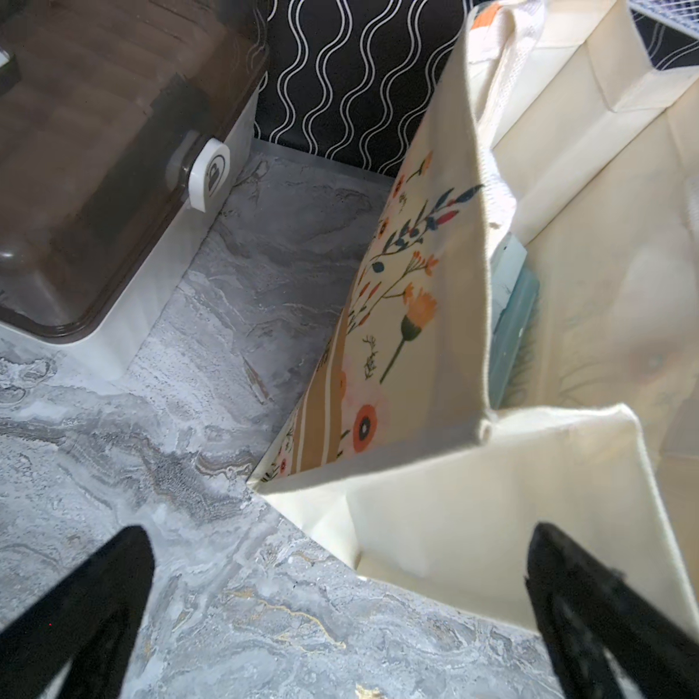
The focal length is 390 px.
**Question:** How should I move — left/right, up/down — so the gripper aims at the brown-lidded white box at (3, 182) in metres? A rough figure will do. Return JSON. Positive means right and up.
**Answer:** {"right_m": -0.17, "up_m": 0.06}

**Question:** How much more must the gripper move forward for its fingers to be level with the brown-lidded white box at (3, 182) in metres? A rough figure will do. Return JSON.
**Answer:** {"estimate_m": 0.15}

